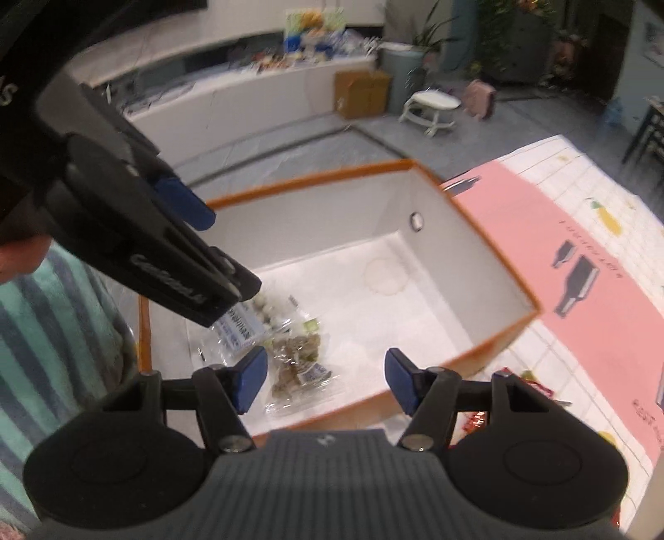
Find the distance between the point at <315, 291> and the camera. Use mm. Depth: 352 millimetres.
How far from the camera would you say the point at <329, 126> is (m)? It's about 1.467 metres away.
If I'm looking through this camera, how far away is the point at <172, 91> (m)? 1.167 metres.
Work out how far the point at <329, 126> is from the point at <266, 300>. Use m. The distance is about 1.388 metres.
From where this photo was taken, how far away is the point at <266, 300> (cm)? About 34.2 centimetres from the camera.
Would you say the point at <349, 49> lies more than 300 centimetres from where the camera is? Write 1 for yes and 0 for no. 0
